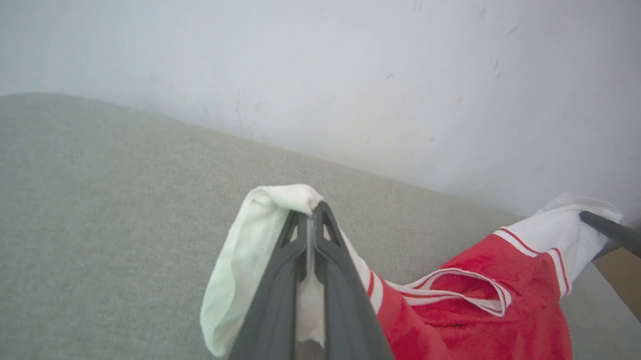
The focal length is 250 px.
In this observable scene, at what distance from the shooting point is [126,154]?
0.253 m

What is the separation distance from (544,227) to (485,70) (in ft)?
0.957

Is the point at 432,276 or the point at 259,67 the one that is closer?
the point at 432,276

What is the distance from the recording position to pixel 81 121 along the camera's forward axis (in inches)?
10.57

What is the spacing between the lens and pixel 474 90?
443mm

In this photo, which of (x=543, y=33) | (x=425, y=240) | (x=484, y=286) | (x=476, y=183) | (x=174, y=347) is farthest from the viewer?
(x=476, y=183)

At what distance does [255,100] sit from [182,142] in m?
0.199

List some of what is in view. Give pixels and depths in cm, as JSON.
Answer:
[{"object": "pale wall", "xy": [350, 75], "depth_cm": 42.6}]

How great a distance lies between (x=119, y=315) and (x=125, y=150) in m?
0.170

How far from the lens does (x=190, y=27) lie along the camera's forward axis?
1.233 feet

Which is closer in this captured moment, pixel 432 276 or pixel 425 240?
pixel 432 276

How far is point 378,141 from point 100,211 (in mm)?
458

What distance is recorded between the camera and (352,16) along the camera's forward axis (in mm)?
364

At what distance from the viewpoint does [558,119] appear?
0.482 metres

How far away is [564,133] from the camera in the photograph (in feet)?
1.659

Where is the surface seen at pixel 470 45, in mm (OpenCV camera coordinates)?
(244, -205, 389)

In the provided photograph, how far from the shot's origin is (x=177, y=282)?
7.12 inches

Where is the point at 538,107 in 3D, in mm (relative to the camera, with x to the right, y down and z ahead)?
(428, -128, 464)
